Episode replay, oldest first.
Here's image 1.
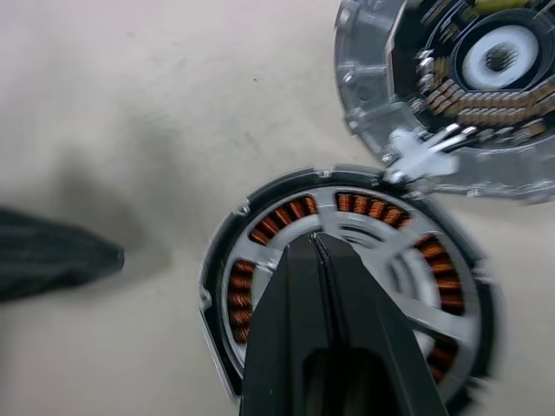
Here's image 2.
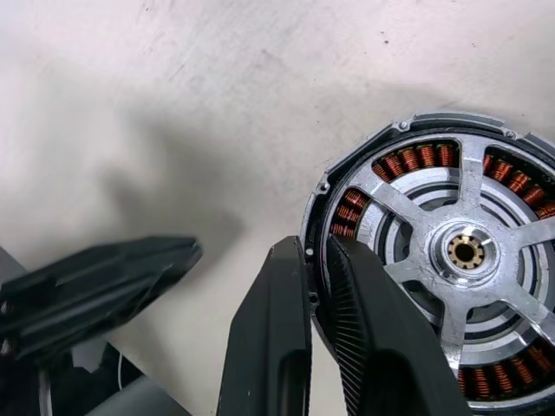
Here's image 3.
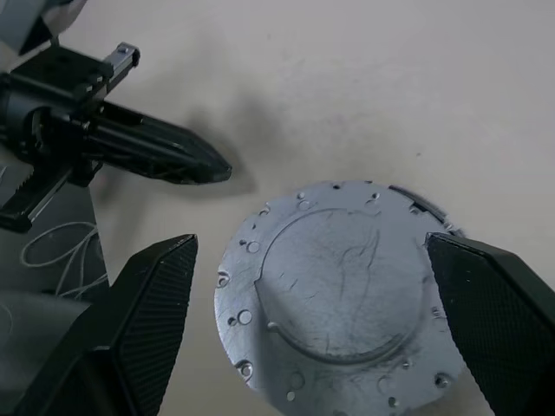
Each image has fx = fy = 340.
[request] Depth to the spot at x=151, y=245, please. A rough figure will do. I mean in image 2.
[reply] Approximately 0.13 meters.
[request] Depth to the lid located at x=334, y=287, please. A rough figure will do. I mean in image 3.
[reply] Estimated at 0.13 meters.
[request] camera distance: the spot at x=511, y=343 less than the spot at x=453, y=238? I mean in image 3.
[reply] Yes.
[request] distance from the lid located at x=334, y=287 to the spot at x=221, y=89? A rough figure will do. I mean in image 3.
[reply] I get 0.20 meters.
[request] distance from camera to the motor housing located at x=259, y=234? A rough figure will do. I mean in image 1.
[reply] I'd say 0.12 meters.
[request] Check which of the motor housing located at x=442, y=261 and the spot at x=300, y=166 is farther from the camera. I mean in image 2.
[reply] The more distant is the spot at x=300, y=166.
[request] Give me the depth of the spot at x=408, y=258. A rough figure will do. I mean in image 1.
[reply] I'd estimate 0.11 meters.
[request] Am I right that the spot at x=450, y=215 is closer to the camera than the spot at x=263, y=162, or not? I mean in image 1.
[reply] Yes.
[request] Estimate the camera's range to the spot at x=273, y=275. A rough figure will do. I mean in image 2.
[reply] I'd say 0.07 meters.
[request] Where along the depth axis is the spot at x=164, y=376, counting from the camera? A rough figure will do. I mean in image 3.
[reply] Somewhere near 0.07 meters.
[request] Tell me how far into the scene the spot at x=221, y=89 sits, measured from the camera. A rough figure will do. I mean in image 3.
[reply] Its depth is about 0.27 meters.
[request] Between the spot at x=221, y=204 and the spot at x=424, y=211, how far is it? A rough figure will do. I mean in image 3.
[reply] Close to 0.12 meters.
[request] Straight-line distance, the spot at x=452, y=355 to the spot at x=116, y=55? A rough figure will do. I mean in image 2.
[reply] It comes to 0.23 meters.
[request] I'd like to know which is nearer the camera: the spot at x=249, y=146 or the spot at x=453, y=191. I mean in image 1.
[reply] The spot at x=453, y=191.
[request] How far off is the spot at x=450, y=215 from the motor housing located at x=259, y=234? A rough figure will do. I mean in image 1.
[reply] That's roughly 0.08 meters.
